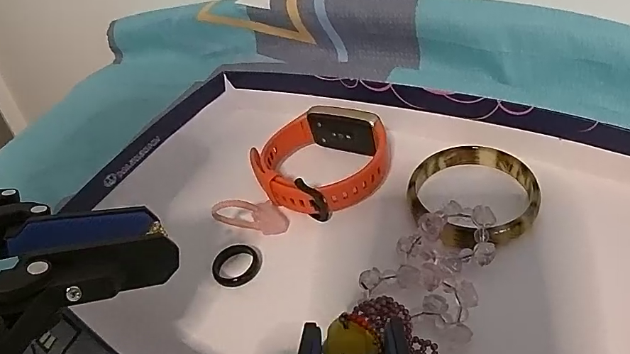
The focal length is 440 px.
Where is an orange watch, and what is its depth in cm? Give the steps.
Pixel: (340, 129)
Edges: (268, 196), (382, 125)
Size in the image = sqrt((382 - 268)^2 + (196 - 125)^2) = 134 px
Real size: about 6.6 cm
Depth = focal length * real size / size in the image = 440 * 6.6 / 134 = 21.7 cm
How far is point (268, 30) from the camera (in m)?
0.370
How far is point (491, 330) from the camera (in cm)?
15.1
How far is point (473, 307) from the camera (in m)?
0.159
